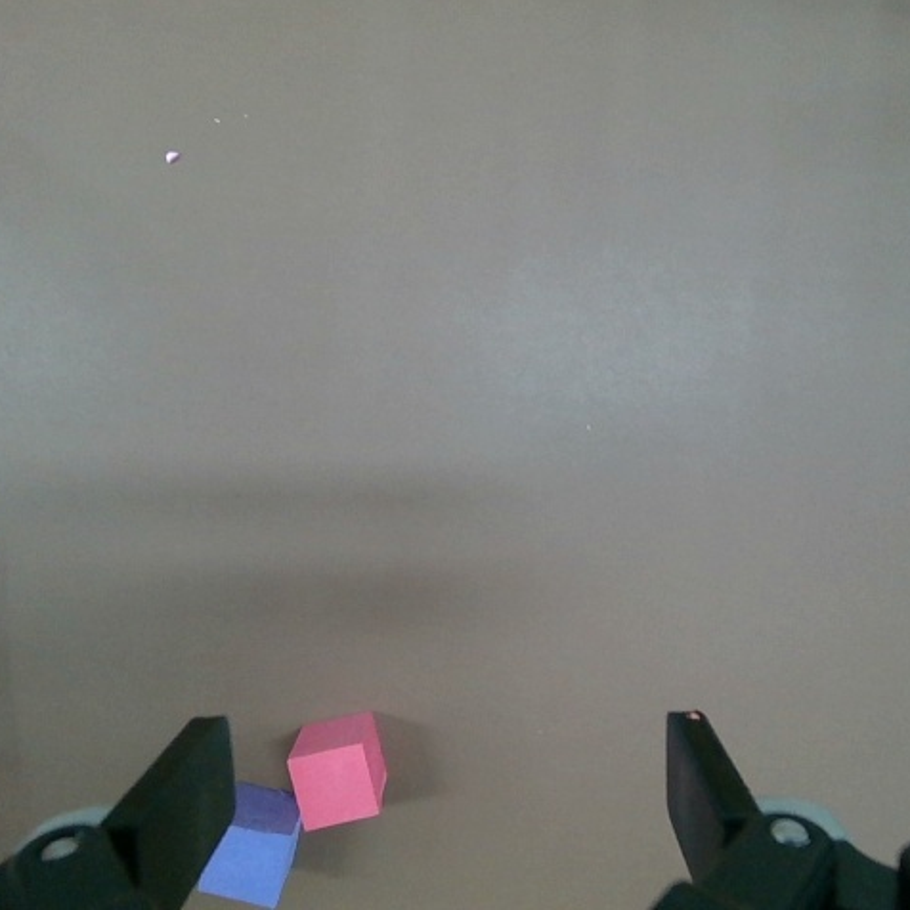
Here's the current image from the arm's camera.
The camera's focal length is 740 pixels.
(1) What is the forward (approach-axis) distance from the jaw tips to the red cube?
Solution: Estimated 0.371 m.
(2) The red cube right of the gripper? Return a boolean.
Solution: false
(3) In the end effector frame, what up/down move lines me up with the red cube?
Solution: Estimate: 0.225 m down.
